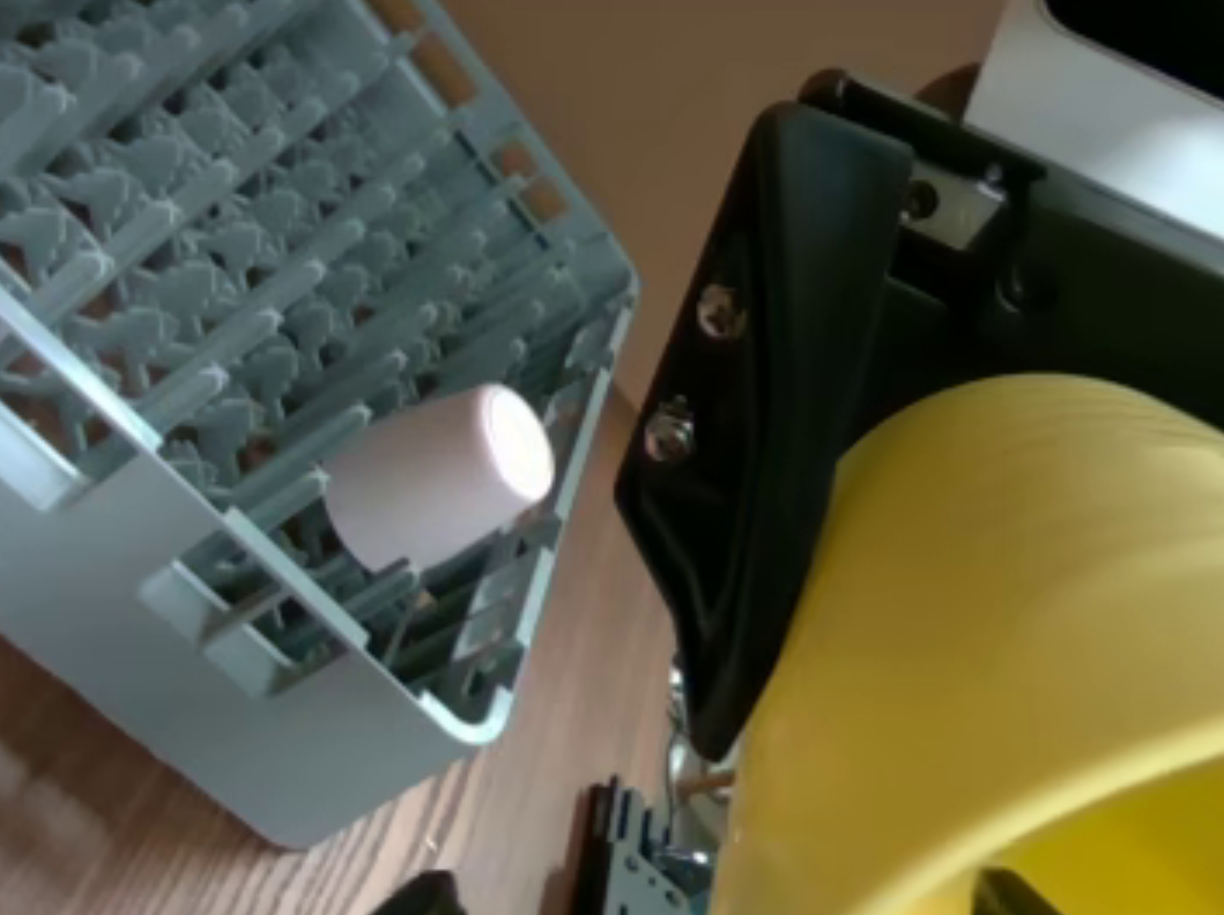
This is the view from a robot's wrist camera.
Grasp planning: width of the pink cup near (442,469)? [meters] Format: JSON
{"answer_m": 0.068}

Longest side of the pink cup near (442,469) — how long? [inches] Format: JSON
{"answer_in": 4.0}

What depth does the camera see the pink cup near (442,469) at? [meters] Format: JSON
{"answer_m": 0.479}

